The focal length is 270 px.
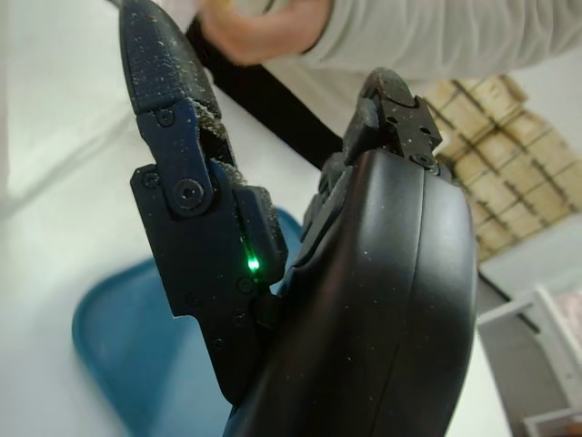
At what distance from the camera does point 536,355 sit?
101.40 inches

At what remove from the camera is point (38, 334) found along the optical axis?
13.6cm

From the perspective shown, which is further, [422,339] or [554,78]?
[554,78]

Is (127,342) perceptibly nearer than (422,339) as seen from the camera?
No

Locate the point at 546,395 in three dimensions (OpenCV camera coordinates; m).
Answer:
(2.199, 1.508, 2.191)

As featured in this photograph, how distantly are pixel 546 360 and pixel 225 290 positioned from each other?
3.925m

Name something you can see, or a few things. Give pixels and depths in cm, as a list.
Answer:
- tray (127, 365): 14.7 cm

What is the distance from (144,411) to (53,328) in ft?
0.210

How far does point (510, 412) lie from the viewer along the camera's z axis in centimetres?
178.7

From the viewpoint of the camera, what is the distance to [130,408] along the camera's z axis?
0.137 meters

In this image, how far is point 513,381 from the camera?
6.761ft

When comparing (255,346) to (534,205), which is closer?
(255,346)

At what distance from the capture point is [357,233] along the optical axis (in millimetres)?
65

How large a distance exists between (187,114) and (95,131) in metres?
0.223

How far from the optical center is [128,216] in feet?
0.680

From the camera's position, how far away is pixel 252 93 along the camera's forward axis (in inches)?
18.13

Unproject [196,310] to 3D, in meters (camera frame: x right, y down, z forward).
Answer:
(-0.023, 0.025, 0.073)

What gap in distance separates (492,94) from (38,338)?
2.975 m
